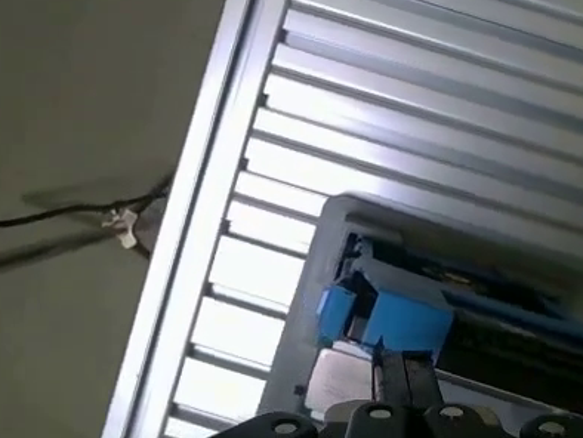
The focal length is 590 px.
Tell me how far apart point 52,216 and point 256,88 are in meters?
0.973

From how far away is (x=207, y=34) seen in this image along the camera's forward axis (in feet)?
3.709

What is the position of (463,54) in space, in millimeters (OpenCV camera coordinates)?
(101, -97, 334)

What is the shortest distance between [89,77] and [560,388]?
3.726 feet

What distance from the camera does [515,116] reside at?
33.2 centimetres

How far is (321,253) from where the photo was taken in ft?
1.125

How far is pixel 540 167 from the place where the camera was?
13.08 inches

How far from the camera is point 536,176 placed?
0.333 meters

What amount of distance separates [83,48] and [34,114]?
0.161m

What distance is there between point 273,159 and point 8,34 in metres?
1.039

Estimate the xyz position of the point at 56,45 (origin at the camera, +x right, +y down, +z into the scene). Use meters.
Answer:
(-0.451, -0.337, 1.172)

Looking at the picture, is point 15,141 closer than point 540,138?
No

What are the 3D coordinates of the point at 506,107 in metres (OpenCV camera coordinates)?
(0.127, -0.066, 0.332)

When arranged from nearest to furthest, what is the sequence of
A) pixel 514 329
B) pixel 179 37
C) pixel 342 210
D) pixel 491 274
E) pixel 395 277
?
pixel 514 329 < pixel 395 277 < pixel 491 274 < pixel 342 210 < pixel 179 37

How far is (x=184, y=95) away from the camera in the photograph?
3.749 ft

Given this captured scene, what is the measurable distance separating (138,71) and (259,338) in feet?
2.982

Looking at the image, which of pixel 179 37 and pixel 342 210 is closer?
pixel 342 210

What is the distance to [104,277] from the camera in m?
1.210

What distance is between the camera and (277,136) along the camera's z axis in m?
0.355

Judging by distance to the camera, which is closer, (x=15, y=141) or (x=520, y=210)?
(x=520, y=210)

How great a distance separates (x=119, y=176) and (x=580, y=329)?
41.47 inches

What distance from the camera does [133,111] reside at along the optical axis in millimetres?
1159

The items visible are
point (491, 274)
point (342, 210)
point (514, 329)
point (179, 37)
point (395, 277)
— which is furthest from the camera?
point (179, 37)
